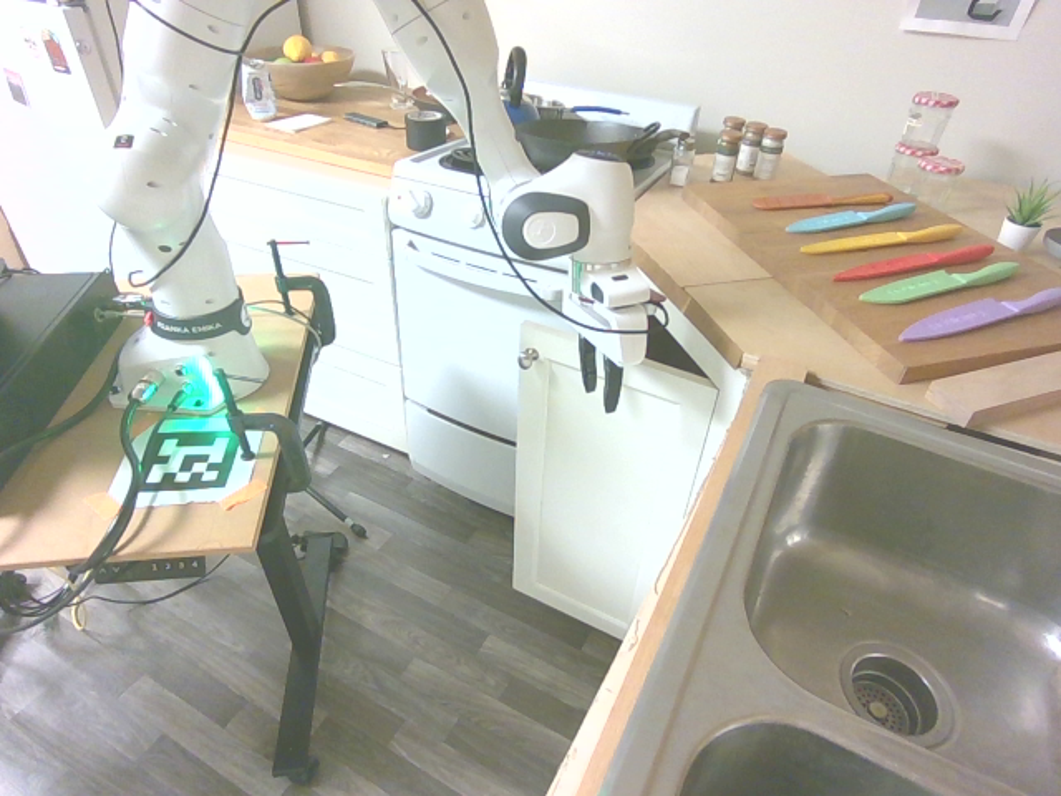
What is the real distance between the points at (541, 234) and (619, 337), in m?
0.161
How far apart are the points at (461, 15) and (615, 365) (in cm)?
45.9
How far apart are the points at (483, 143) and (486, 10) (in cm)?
17.4
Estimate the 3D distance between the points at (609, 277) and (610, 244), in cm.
4.2
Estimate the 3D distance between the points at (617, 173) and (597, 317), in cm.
19.0
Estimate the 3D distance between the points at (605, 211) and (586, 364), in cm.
24.8
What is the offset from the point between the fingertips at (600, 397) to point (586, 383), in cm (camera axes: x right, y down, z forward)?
-2.1, -2.0, 1.6
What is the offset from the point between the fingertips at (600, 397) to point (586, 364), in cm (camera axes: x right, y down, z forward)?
-2.2, -5.0, 0.1
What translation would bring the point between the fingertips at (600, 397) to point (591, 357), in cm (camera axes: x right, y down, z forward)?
-1.5, -6.0, -0.1
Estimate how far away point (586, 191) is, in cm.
79.7
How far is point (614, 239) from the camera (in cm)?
83.0
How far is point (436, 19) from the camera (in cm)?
66.6
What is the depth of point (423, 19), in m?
0.666
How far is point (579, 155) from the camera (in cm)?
79.8
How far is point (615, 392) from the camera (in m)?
0.931
